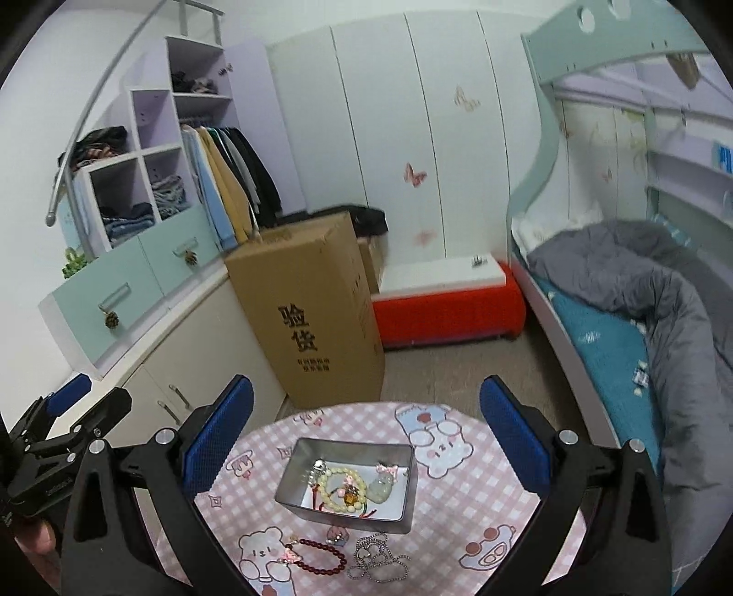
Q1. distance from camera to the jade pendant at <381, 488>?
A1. Maybe 11.4 inches.

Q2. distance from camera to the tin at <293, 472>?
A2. Maybe 11.3 inches.

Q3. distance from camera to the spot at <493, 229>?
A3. Maybe 56.4 inches.

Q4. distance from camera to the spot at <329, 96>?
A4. Maybe 46.9 inches.

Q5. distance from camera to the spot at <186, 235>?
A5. Maybe 35.6 inches.

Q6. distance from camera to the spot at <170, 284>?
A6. Maybe 32.5 inches.

